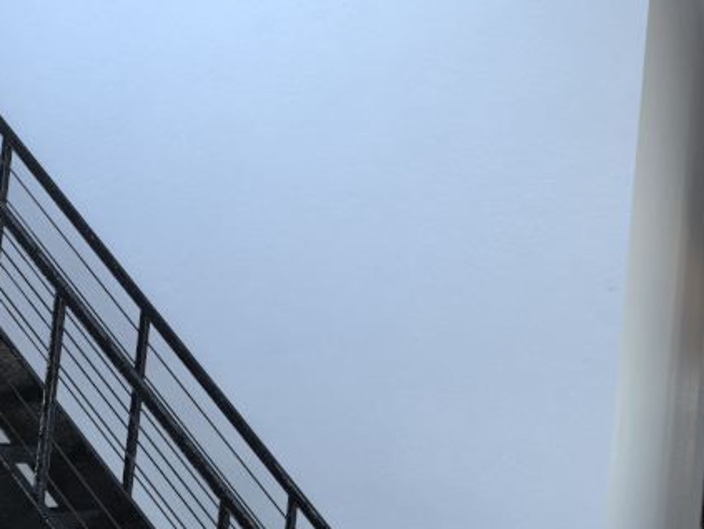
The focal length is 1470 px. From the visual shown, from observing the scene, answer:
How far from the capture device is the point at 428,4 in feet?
16.0

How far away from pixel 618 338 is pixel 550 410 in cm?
31

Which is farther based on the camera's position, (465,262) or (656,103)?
(656,103)

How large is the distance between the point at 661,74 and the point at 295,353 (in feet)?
5.41

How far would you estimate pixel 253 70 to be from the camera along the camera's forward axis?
16.5ft

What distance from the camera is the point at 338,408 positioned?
4797 millimetres

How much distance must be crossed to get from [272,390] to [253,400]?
0.23 feet

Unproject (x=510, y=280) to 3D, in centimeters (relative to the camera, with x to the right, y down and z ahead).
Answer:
(51, 5, 469)

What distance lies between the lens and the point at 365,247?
4.84m

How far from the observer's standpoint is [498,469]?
4.62 meters

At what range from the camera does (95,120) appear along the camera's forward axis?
5.18 metres

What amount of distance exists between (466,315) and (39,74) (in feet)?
5.77

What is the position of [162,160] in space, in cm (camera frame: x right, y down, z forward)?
(-64, -35, 508)

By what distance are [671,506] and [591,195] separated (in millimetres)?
3012

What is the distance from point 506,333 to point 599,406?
1.24 ft

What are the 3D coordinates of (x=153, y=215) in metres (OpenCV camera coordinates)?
(-0.67, -0.16, 5.07)

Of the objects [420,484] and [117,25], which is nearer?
[420,484]

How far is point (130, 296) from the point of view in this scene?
4725 millimetres

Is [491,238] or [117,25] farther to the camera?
[117,25]

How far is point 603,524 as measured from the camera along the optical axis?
177 inches

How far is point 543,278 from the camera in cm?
466
